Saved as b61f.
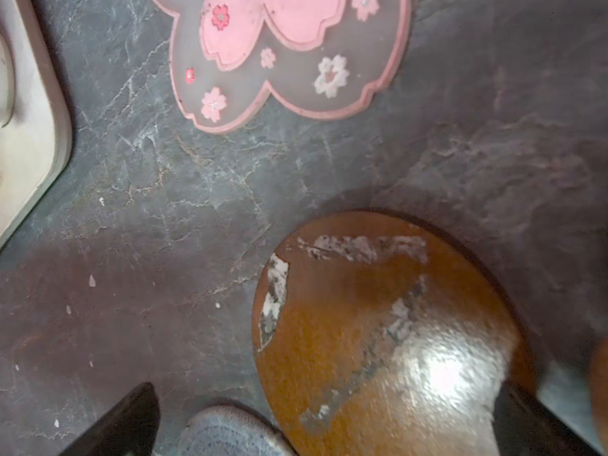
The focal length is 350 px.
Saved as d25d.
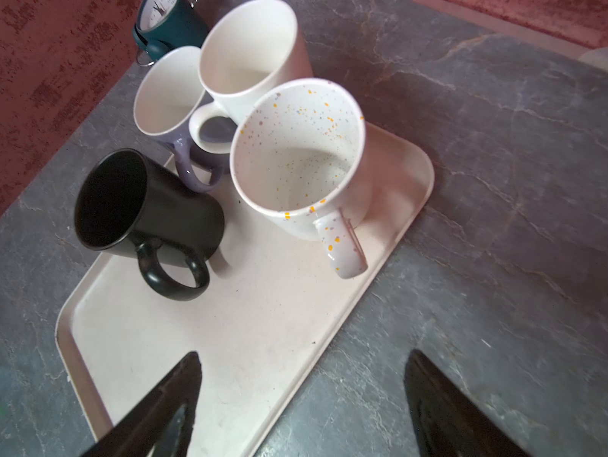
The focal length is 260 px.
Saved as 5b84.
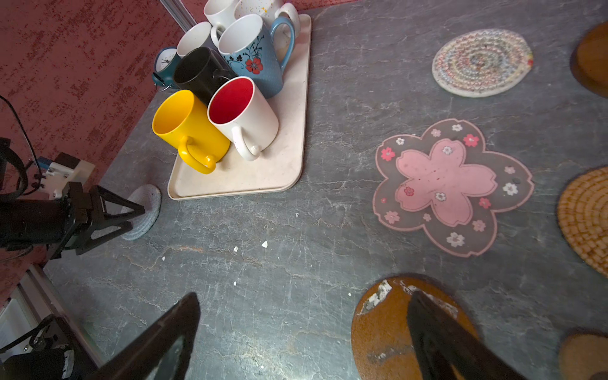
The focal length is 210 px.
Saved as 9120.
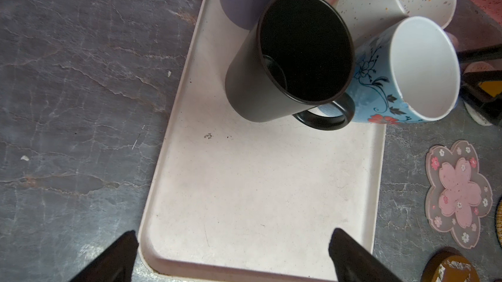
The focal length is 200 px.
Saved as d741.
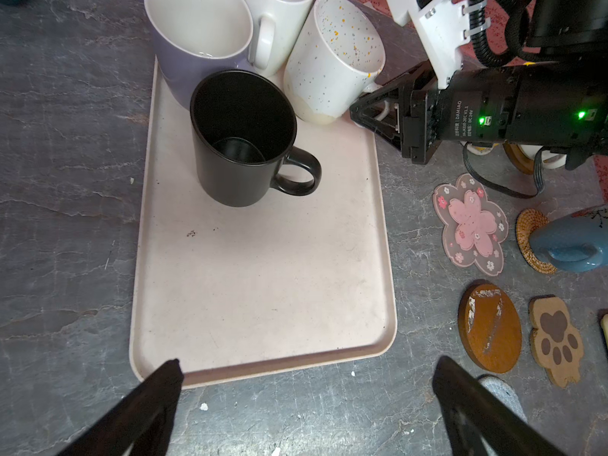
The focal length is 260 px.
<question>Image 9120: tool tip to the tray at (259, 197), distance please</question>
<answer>I estimate 134 millimetres.</answer>
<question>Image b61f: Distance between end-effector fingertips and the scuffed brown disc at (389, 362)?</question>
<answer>roughly 37 millimetres</answer>
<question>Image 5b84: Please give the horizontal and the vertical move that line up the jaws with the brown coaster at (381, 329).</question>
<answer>Move 81 millimetres to the right and 123 millimetres down to align with the brown coaster at (381, 329).</answer>
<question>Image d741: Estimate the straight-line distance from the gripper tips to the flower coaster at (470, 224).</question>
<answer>My estimate: 401 millimetres.</answer>
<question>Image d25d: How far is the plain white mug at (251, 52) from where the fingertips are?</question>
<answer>Looks like 224 millimetres.</answer>
